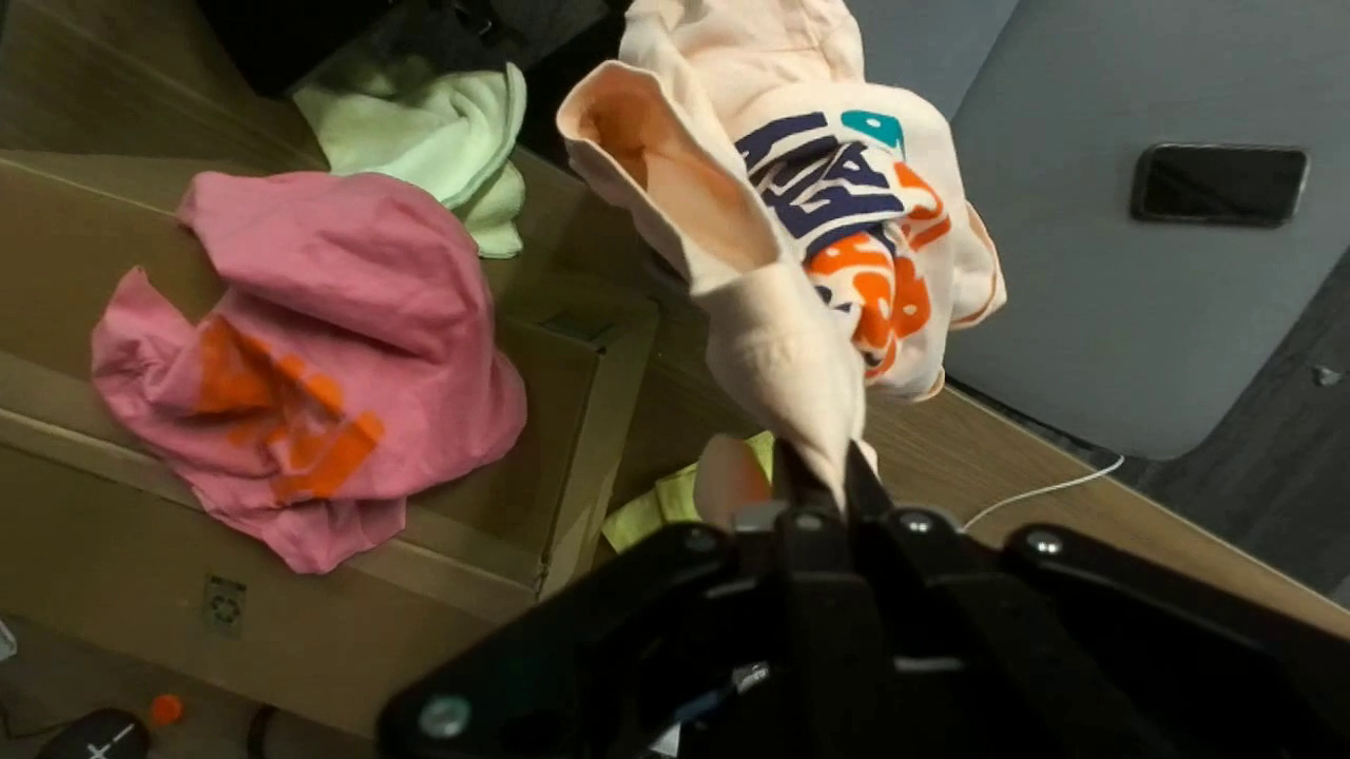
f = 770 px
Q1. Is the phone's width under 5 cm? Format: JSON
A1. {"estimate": false}

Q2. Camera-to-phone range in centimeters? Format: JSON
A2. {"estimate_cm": 79.1}

